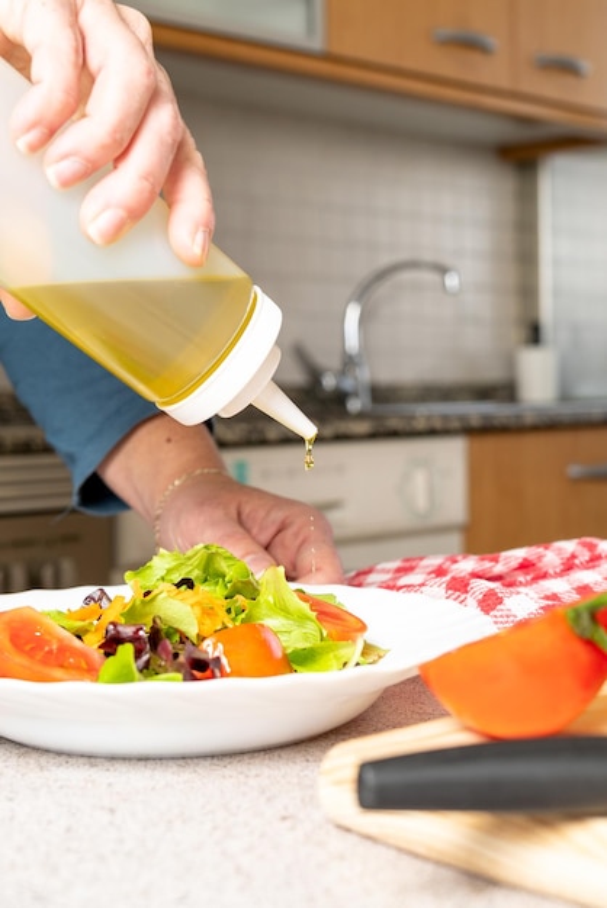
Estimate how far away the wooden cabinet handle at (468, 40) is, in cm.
283.0
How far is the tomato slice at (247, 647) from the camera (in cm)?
63.7
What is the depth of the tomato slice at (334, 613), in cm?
71.6
